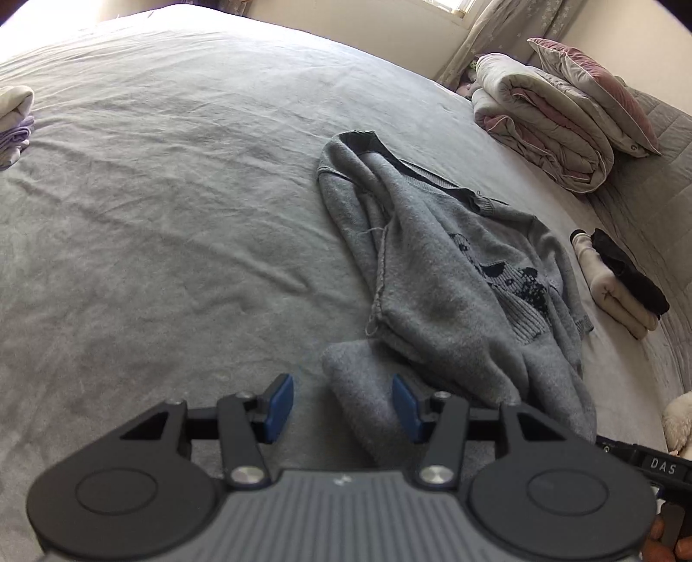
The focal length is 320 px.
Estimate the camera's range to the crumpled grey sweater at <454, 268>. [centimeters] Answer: The camera is 18.7 centimetres from the crumpled grey sweater at <454, 268>.
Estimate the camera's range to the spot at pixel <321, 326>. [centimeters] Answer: The camera is 19.9 centimetres from the spot at pixel <321, 326>.
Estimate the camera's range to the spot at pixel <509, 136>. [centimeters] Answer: The camera is 79.4 centimetres from the spot at pixel <509, 136>.
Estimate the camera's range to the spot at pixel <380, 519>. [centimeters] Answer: The camera is 4.9 centimetres from the spot at pixel <380, 519>.
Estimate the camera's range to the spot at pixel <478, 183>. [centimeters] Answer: The camera is 46.5 centimetres from the spot at pixel <478, 183>.
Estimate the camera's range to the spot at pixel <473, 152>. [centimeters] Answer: The camera is 57.7 centimetres from the spot at pixel <473, 152>.
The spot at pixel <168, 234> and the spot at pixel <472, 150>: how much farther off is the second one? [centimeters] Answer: By about 39.3 centimetres.
